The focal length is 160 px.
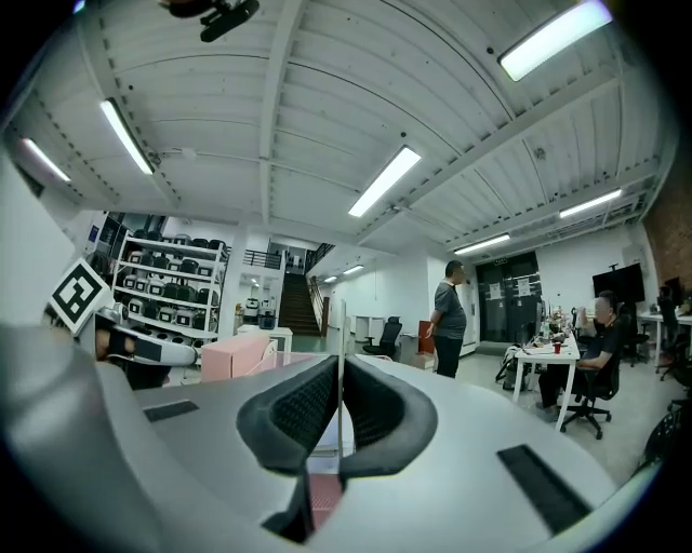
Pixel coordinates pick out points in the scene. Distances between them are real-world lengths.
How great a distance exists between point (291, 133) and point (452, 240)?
3.837 metres

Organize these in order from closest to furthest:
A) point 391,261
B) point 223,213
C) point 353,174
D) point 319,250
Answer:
point 353,174
point 223,213
point 391,261
point 319,250

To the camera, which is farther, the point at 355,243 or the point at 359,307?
the point at 359,307

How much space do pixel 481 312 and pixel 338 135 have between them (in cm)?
555.2

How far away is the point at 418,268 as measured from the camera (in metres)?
3.443

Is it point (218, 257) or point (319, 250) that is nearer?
point (218, 257)

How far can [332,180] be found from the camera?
198.5 centimetres

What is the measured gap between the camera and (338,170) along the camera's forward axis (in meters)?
1.925

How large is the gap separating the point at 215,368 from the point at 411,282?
12.424 feet

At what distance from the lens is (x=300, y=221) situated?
3.284 m

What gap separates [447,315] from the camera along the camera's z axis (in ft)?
4.956

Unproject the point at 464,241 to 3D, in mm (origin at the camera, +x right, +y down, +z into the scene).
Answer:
(2722, -741, 3179)

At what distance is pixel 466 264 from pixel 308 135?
4.930 metres

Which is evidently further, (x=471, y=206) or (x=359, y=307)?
(x=359, y=307)

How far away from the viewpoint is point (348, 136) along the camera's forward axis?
1443 millimetres

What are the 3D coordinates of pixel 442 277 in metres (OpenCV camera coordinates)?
(2.212, 0.067, 3.343)

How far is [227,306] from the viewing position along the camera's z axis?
2601 millimetres

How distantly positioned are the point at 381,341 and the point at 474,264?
3.824 meters

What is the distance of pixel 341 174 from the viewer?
2.004 m

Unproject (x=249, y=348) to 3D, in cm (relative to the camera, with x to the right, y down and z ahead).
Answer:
(-19.4, 15.2, 29.0)

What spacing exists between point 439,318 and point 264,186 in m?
2.759

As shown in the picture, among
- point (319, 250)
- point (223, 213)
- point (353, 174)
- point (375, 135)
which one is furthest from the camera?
point (319, 250)

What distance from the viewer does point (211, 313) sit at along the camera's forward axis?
2162 millimetres
